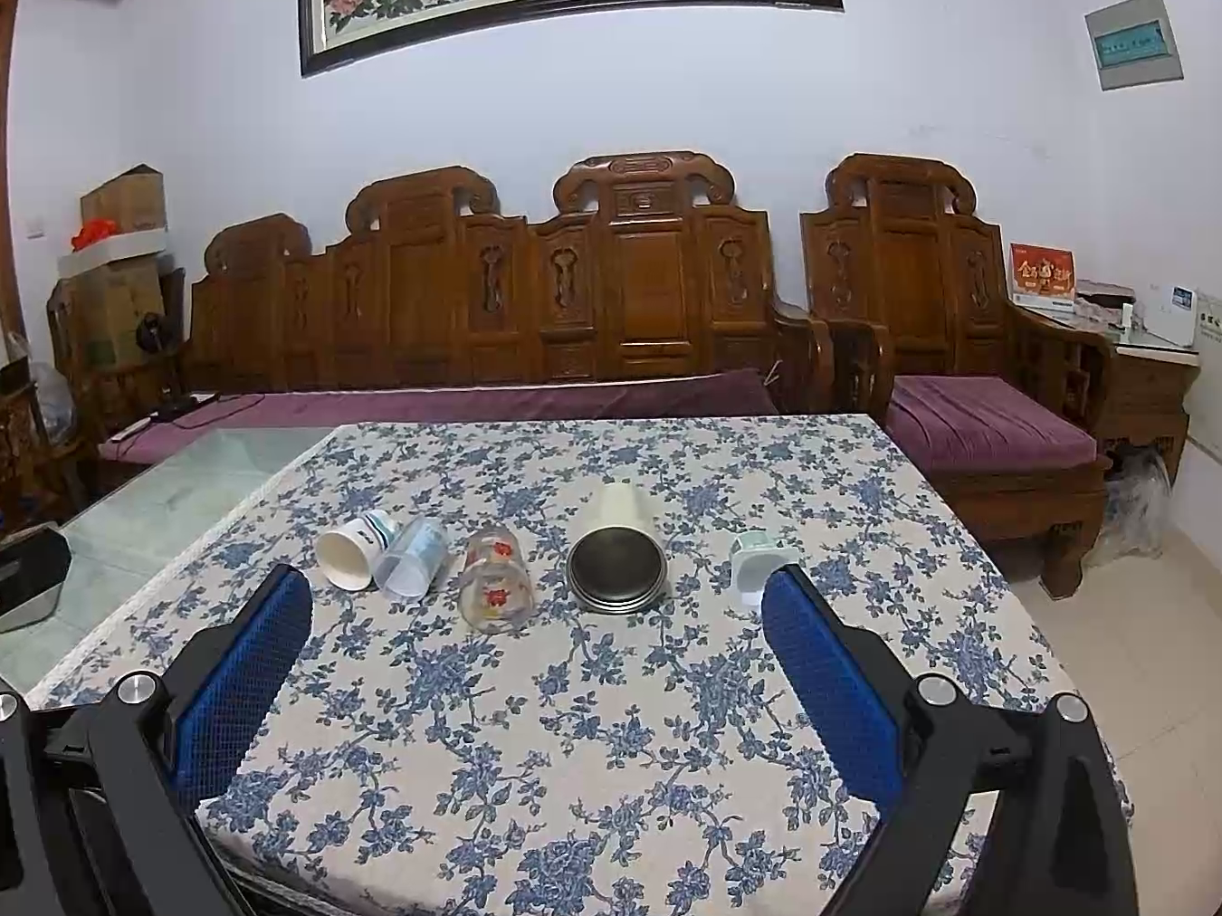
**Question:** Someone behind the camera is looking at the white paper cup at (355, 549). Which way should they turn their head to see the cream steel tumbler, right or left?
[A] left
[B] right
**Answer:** B

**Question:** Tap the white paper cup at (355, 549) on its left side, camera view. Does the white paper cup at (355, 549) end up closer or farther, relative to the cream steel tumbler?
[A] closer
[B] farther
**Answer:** A

